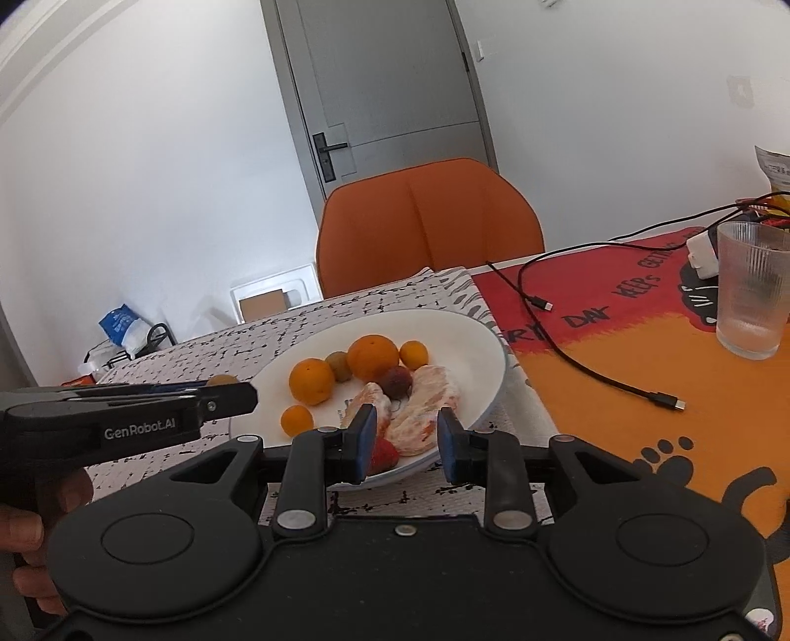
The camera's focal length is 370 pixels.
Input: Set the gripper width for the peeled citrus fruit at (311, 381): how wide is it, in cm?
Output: 3.8cm
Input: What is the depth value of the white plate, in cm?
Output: 29.3cm
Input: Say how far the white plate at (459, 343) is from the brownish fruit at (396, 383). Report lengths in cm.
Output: 6.2cm
